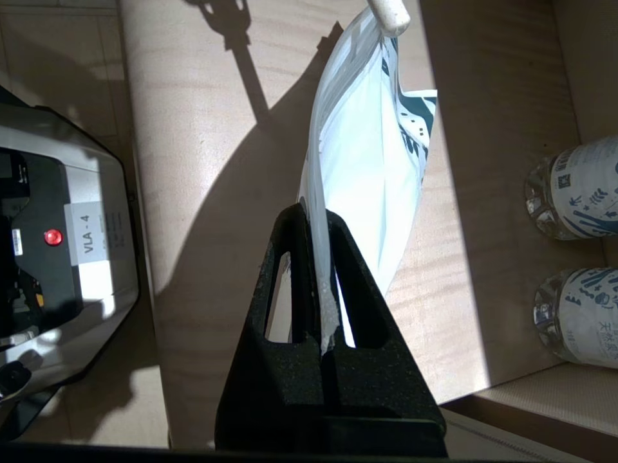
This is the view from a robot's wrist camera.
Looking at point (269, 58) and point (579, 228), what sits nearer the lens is point (269, 58).
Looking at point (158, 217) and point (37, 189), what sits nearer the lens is point (158, 217).
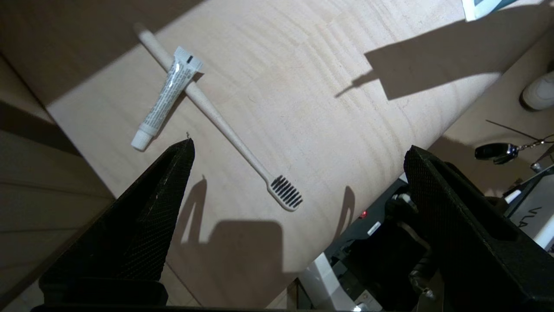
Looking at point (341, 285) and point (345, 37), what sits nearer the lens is point (345, 37).
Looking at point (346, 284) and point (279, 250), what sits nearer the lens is point (279, 250).
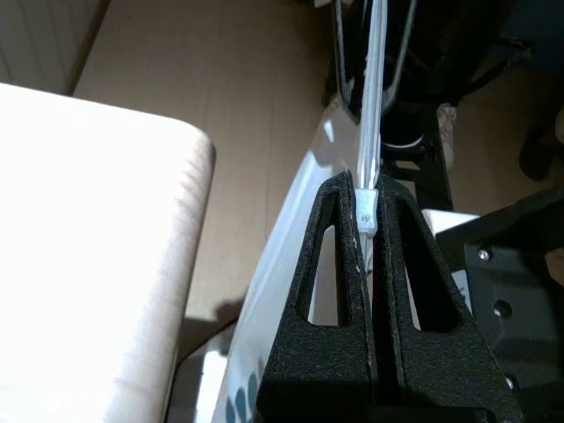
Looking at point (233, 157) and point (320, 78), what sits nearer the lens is point (233, 157).
